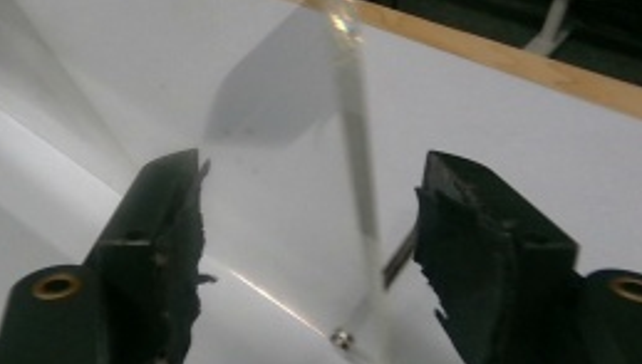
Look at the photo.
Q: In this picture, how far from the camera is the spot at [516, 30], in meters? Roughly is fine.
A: 1.72
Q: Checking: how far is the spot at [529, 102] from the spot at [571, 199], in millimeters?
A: 74
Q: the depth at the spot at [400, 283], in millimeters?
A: 214
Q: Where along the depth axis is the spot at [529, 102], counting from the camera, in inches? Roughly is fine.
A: 12
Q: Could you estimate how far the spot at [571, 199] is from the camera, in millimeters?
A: 257
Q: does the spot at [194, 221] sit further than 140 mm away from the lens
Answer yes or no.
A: no
